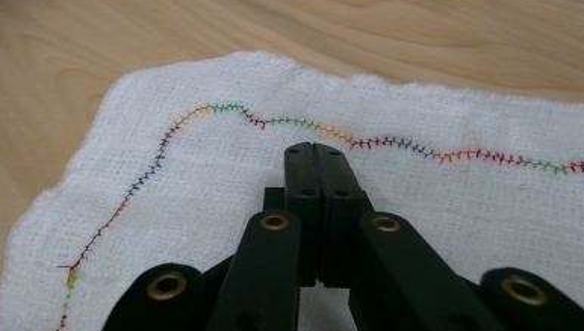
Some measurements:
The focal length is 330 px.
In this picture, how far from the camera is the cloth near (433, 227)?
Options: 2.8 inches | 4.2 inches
4.2 inches

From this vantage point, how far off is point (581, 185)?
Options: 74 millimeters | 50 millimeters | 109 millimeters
109 millimeters

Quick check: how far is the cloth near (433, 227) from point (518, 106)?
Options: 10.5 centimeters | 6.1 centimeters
6.1 centimeters

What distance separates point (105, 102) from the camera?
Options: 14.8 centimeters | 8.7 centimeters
14.8 centimeters

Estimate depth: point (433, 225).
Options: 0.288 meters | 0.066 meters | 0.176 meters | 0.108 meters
0.108 meters

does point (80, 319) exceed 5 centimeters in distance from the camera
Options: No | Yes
Yes

